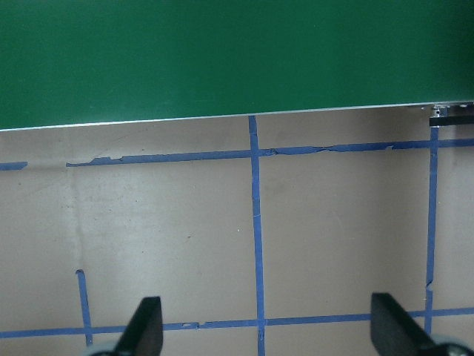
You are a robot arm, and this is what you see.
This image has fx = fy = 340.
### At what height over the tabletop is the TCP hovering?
I'd estimate 30.5 centimetres.

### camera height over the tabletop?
The camera is at 45.5 centimetres.

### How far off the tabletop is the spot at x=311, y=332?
Its height is 0.0 centimetres.

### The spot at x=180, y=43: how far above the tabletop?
It's 7.3 centimetres up.

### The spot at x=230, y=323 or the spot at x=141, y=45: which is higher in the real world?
It's the spot at x=141, y=45.

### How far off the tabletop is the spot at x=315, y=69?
Its height is 7.3 centimetres.

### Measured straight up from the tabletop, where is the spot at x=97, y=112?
It's 7.4 centimetres up.

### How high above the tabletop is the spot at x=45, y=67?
Its height is 7.2 centimetres.

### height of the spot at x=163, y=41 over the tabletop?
It's 7.3 centimetres up.

